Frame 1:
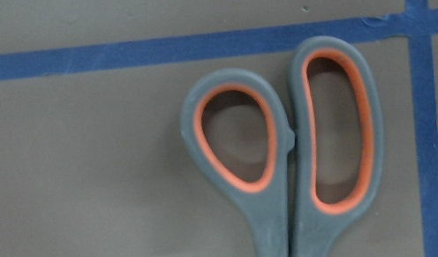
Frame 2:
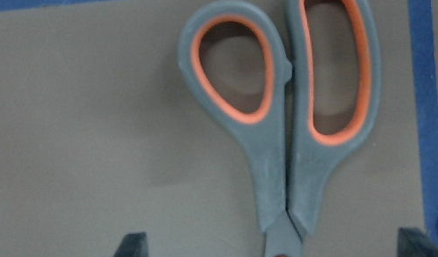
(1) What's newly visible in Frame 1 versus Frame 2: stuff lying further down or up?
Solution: up
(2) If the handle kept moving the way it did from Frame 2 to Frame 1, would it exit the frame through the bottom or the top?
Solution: the bottom
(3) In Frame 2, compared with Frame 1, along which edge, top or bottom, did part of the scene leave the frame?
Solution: top
